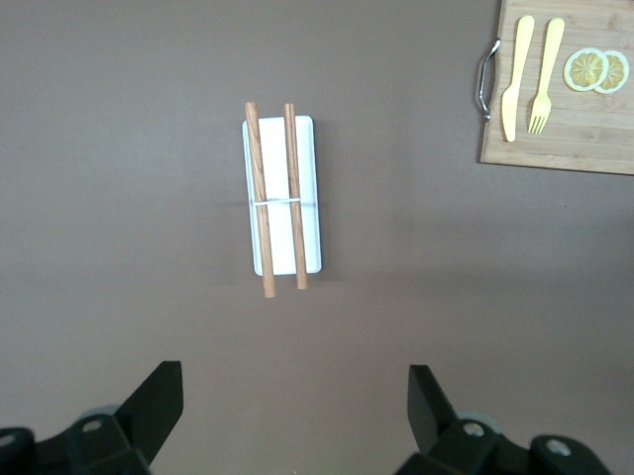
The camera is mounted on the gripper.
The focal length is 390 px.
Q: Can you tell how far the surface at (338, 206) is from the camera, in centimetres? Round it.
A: 60cm
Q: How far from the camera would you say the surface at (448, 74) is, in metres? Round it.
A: 0.57m
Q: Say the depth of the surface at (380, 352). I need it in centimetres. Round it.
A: 64cm
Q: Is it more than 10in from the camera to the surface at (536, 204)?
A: yes
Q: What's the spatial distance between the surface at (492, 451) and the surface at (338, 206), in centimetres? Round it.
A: 52cm
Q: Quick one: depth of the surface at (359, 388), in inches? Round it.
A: 25in
